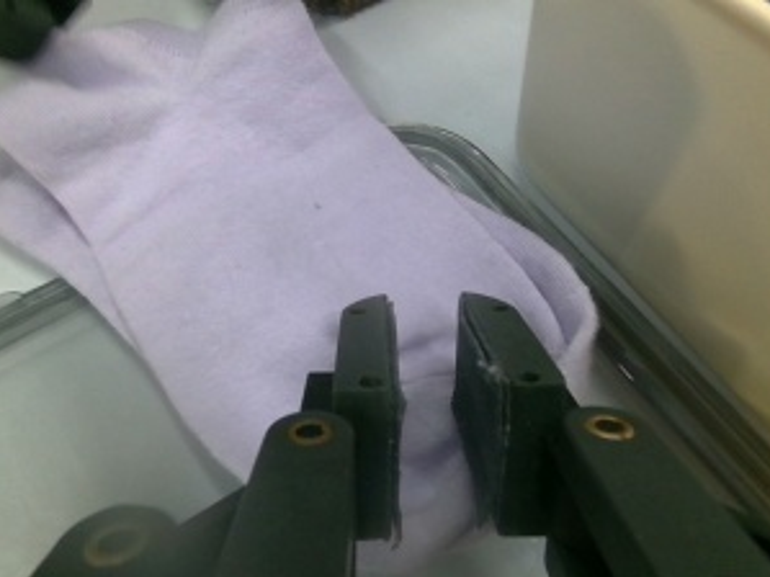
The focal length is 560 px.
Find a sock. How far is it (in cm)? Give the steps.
Location: (307, 243)
Opposite edges: (163, 385), (400, 141)
Apparent size = √((400 - 163)² + (385 - 141)²) = 340 px
True size ≈ 7.7 cm
Distance = focal length · true size / apparent size = 560 · 7.7 / 340 = 12.7 cm
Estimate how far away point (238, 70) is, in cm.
15.1
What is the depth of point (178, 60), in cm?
15.9
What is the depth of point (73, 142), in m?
0.143
